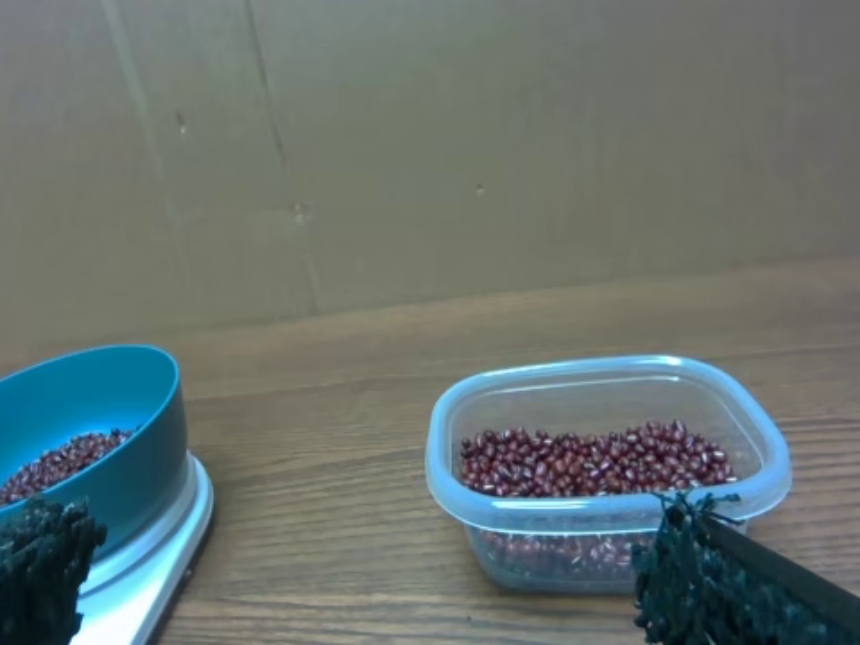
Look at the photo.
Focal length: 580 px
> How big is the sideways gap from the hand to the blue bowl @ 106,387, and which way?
19.1cm to the left
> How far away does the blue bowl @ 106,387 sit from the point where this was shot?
40.8cm
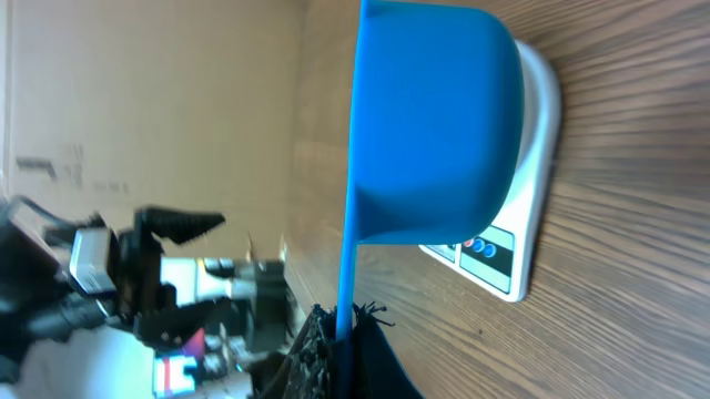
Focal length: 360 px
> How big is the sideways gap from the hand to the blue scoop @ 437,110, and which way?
2.4cm to the right
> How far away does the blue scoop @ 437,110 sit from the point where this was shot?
9.9cm
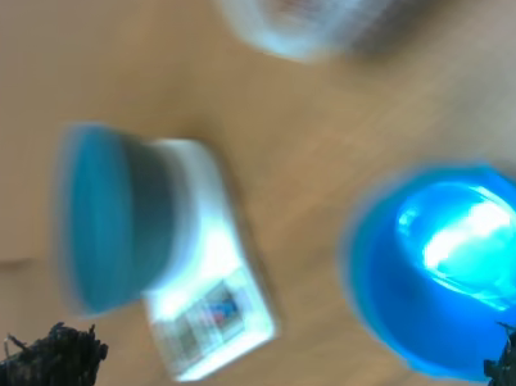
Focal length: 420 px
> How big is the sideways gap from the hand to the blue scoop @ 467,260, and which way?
8.1cm to the right
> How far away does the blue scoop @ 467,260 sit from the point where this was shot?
20.2cm
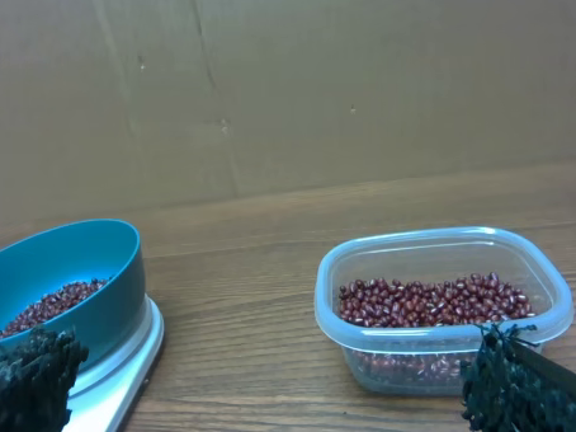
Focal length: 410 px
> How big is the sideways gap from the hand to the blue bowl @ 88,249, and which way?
19.1cm to the left
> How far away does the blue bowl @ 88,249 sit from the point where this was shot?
40.8cm
